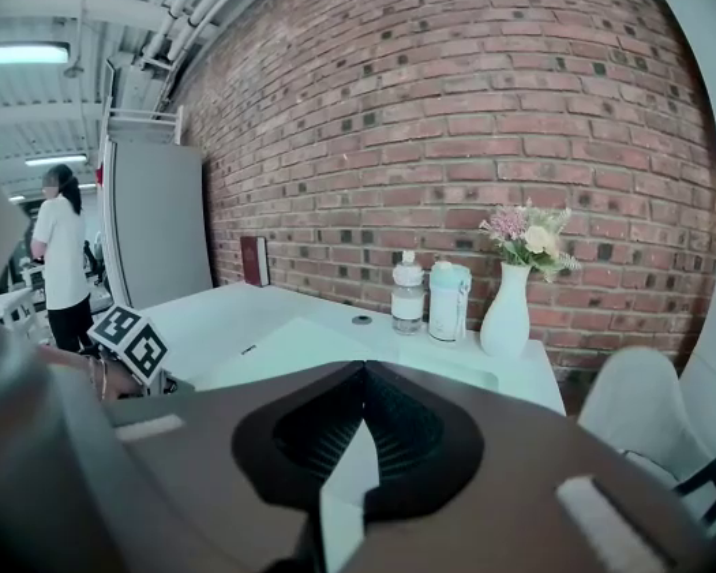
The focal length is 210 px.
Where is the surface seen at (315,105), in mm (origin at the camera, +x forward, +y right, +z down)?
(537, -152, -610)

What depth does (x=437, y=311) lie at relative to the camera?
42.8 centimetres

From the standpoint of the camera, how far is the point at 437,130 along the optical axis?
1.321 ft

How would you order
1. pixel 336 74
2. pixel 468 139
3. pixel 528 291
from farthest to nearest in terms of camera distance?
pixel 336 74 → pixel 528 291 → pixel 468 139

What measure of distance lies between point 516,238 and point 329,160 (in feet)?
1.871

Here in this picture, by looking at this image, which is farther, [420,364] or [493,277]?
[493,277]

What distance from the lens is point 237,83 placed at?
2.267ft

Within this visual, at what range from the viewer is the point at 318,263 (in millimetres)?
730

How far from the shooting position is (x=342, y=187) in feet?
1.927

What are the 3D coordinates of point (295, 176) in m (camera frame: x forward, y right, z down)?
(0.668, -0.234, -0.396)

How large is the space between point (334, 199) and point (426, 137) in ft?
1.087

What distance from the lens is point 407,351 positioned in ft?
1.394

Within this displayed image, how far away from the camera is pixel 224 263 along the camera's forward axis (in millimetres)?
1138

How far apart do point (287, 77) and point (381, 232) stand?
75.6 cm

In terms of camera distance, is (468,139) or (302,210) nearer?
(468,139)

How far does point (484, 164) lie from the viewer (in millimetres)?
380

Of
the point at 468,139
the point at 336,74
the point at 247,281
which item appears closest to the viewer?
the point at 468,139

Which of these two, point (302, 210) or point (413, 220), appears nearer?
point (413, 220)

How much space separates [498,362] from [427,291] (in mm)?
237

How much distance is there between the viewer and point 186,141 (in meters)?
1.144

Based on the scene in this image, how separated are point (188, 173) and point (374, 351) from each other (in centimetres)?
132.0

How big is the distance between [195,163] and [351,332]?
1.276 metres

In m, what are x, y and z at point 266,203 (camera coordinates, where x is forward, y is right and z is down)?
(0.788, -0.392, -0.342)
